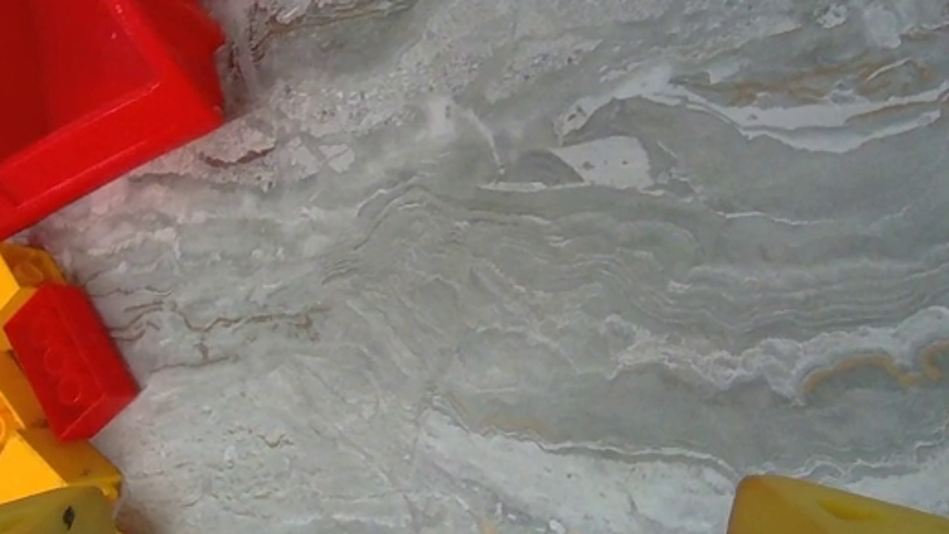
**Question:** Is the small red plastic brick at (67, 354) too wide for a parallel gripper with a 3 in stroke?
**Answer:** No

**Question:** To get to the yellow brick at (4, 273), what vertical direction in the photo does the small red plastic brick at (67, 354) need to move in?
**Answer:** up

